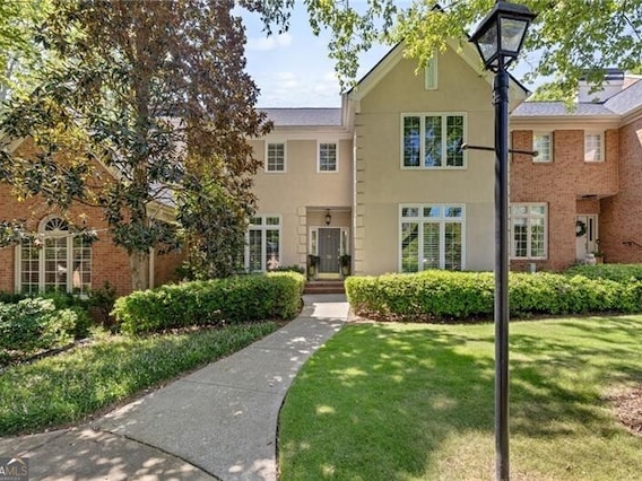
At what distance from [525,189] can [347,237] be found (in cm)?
776

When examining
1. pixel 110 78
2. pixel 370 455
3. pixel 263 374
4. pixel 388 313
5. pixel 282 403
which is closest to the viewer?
pixel 370 455

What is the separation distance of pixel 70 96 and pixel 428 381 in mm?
8927

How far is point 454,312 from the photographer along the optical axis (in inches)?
368

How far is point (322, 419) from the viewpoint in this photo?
4.09 metres

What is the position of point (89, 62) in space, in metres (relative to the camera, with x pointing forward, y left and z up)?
(8.13, 5.07, 3.91)

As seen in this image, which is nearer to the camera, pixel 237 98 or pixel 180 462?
pixel 180 462

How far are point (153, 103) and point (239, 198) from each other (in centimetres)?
308

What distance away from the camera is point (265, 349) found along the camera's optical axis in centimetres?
700

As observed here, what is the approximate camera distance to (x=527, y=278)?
980 cm

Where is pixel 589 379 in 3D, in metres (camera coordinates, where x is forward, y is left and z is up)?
(5.10, -3.68, -1.91)

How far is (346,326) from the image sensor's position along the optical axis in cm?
890

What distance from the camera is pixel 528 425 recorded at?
3.93 m

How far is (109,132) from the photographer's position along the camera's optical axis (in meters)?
7.26

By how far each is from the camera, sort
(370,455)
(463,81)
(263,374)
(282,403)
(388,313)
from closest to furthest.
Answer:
(370,455) → (282,403) → (263,374) → (388,313) → (463,81)

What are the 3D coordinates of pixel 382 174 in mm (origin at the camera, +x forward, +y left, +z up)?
(12990, -2158, 2315)

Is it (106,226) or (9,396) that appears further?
(106,226)

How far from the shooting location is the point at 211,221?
8.99 metres

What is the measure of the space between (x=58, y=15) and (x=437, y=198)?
11.4 metres

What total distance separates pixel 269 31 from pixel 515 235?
12.6 m

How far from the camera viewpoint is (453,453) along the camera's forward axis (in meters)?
3.44

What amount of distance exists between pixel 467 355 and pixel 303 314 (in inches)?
200

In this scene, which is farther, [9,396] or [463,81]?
[463,81]
